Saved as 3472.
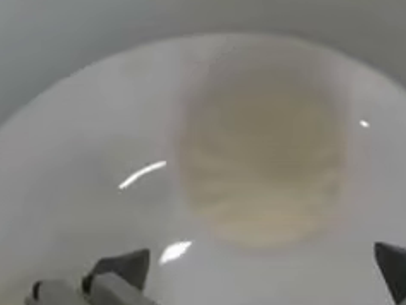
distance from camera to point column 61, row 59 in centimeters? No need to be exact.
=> 27 cm
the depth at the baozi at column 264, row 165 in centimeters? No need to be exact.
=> 29 cm
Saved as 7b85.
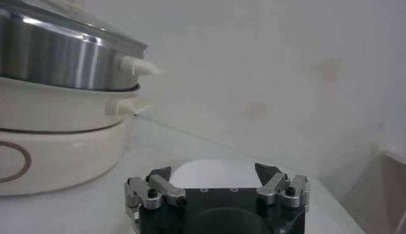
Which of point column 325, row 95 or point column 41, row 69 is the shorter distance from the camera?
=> point column 41, row 69
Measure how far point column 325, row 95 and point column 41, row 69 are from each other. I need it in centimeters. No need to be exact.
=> 66 cm
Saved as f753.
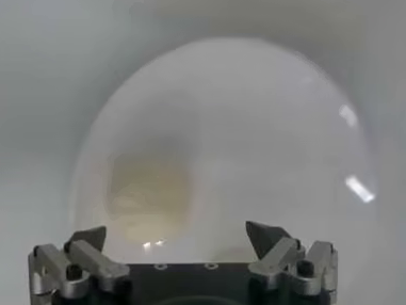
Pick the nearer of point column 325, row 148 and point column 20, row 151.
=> point column 20, row 151
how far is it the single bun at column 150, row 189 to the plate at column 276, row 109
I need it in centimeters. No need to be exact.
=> 15 cm
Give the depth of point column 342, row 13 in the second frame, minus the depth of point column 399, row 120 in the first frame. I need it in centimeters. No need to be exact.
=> 28 cm
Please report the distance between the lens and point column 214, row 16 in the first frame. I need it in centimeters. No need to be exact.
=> 28 cm
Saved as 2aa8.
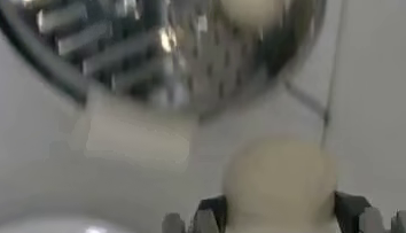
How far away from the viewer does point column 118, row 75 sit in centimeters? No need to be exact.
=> 36 cm
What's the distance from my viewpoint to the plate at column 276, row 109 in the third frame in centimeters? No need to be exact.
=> 38 cm
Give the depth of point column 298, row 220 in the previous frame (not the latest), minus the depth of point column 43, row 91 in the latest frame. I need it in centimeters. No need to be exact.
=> -7 cm
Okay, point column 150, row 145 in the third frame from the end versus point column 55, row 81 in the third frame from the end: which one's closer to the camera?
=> point column 55, row 81 in the third frame from the end
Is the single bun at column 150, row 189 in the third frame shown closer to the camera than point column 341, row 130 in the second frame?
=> yes
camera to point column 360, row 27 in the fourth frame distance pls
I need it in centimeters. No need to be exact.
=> 61 cm
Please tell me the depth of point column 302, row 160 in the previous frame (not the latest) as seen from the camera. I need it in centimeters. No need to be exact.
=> 39 cm
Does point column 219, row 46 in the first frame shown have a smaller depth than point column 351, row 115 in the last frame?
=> yes
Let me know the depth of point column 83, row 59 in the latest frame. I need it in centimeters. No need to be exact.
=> 35 cm
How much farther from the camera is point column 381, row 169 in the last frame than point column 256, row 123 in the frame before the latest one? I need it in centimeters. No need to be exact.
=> 17 cm
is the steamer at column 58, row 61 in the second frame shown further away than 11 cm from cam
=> yes
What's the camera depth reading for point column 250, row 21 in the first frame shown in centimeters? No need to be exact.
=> 29 cm
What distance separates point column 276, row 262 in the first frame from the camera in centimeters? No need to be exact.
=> 30 cm
